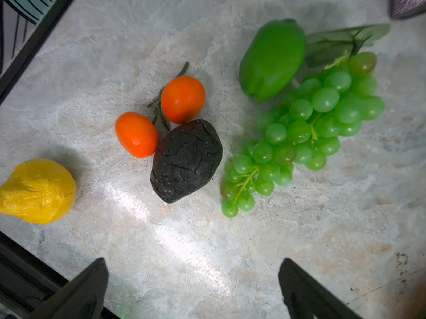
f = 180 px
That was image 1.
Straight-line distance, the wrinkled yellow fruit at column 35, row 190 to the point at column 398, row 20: 15.3 in.
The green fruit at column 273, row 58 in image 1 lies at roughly 6.1 in from the camera.
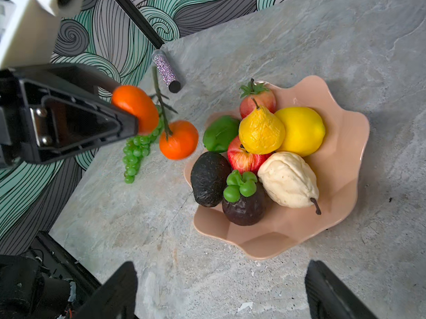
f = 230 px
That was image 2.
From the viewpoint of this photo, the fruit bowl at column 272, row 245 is 10.0 in away.
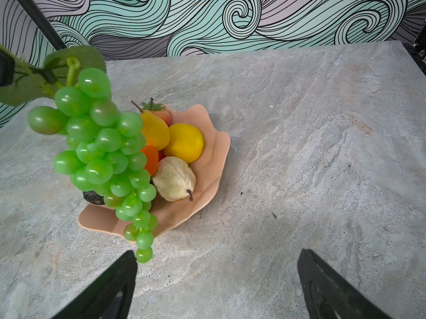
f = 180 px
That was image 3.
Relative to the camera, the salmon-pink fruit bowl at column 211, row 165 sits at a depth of 11.9 in.
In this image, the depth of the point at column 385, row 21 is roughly 17.9 in.
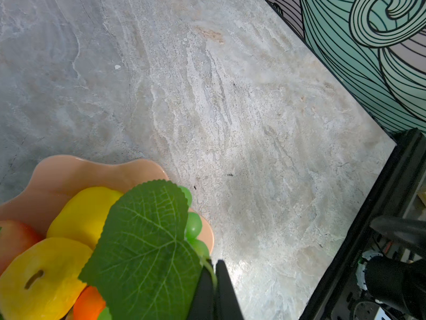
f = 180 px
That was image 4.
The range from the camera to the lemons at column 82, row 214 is 6.8 in.
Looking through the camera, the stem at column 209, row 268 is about 3.2 in away.
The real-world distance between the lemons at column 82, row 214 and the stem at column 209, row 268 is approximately 6.1 in.
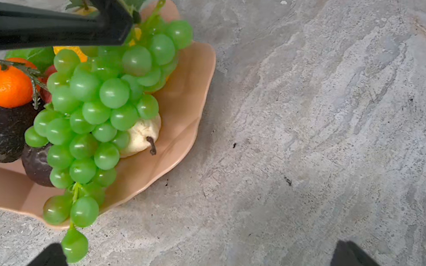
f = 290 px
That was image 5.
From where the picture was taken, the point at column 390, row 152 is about 11.2 in away.
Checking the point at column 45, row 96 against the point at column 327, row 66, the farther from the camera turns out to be the point at column 327, row 66.
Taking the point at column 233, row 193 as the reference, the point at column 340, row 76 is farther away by 1.7 in.
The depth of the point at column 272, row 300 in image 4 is 10.4 in.
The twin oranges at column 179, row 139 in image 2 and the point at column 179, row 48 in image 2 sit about 25.7 in from each other.
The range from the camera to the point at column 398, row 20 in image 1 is 8.6 in.
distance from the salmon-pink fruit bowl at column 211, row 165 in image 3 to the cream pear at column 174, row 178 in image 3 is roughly 2.8 in
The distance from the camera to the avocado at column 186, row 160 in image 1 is 5.7 in.
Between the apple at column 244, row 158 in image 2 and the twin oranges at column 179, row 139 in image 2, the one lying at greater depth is the apple.
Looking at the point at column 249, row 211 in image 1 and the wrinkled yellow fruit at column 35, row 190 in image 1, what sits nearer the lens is the wrinkled yellow fruit at column 35, row 190 in image 1.
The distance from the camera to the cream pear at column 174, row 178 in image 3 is 10.1 in.
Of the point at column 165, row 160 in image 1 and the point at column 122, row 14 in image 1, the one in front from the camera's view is the point at column 165, row 160 in image 1.
